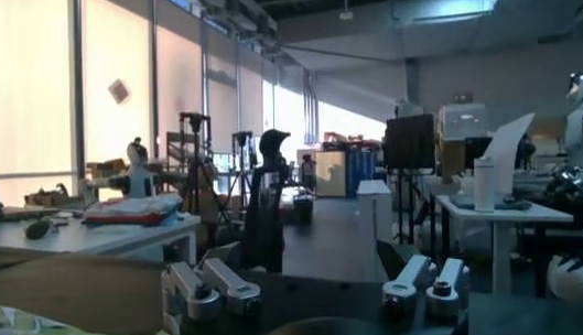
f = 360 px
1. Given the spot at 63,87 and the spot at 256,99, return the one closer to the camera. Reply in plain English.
The spot at 63,87 is closer to the camera.
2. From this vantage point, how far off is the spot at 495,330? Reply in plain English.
47 centimetres, roughly.
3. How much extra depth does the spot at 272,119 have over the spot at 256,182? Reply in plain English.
Estimated 561 centimetres.
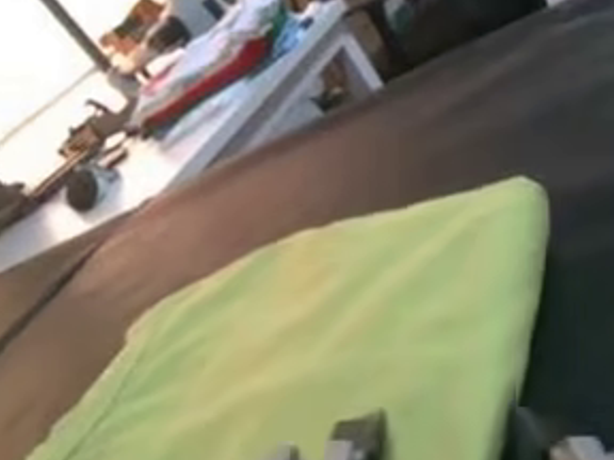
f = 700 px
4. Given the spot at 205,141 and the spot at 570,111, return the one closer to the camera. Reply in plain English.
The spot at 570,111 is closer to the camera.
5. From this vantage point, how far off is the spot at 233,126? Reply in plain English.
99 centimetres, roughly.
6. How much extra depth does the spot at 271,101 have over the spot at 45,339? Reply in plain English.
Estimated 39 centimetres.
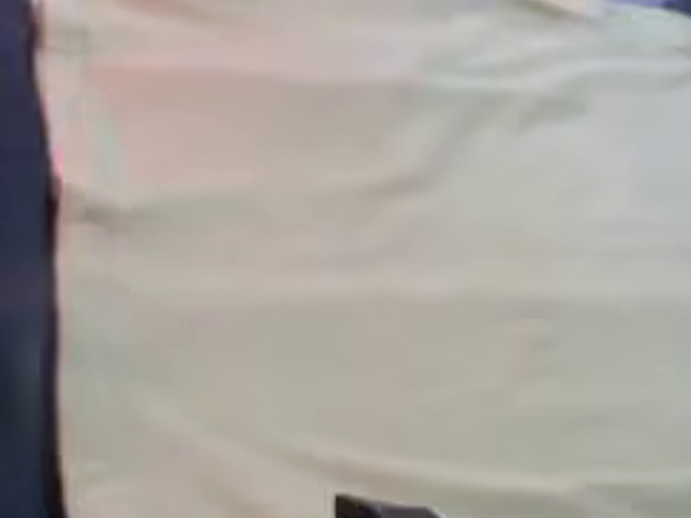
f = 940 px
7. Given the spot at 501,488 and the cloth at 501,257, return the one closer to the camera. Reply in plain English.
The spot at 501,488 is closer to the camera.
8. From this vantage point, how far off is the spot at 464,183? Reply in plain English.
46 centimetres, roughly.
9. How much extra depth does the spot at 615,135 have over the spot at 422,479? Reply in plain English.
Estimated 26 centimetres.
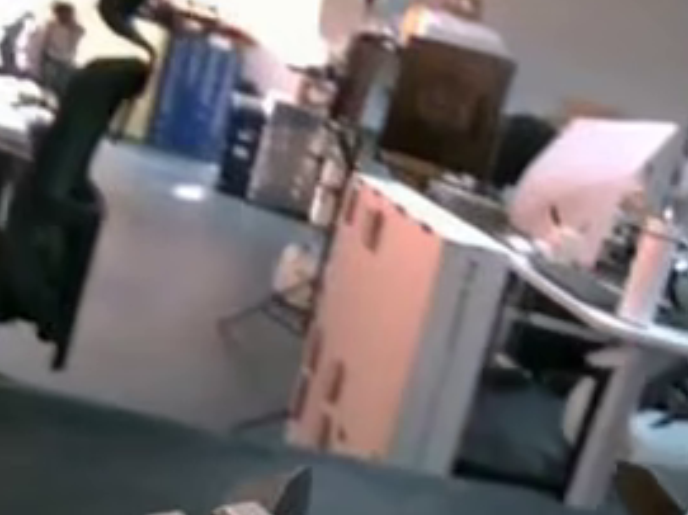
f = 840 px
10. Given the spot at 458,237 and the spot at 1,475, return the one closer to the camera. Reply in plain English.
The spot at 1,475 is closer to the camera.
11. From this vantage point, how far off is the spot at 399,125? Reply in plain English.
226 centimetres, roughly.
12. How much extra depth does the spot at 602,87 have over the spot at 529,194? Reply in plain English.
Estimated 484 centimetres.
